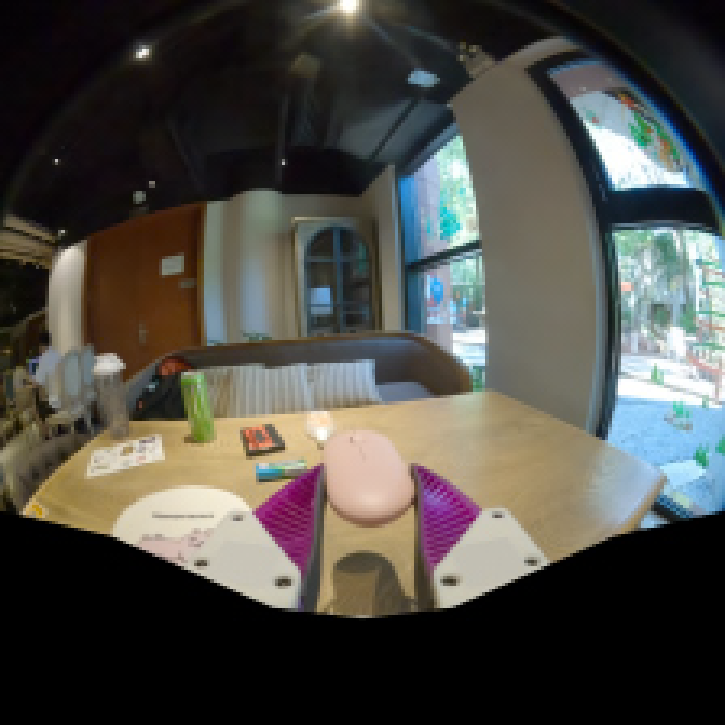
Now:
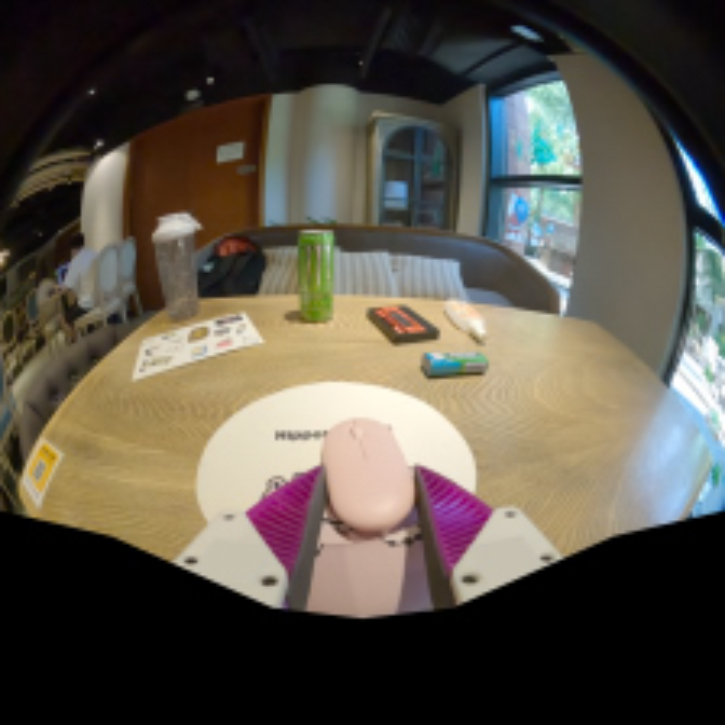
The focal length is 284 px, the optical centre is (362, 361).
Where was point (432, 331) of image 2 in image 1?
[279, 445]
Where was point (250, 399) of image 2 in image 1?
[146, 495]
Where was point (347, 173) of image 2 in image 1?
[277, 283]
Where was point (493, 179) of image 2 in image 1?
[408, 265]
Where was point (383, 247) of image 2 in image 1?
[301, 359]
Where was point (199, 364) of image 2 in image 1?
[124, 471]
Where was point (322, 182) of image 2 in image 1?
[254, 295]
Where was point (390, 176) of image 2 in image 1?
[313, 282]
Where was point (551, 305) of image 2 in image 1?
[462, 385]
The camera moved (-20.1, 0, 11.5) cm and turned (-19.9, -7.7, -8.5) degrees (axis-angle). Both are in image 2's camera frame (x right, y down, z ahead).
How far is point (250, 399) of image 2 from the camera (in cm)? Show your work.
Match in image 1: (146, 495)
Lens distortion: too large to triangulate
Depth by eye ≈ 28.6 cm
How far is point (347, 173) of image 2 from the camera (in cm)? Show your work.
Match in image 1: (277, 283)
Lens distortion: too large to triangulate
Depth by eye ≈ 233.4 cm
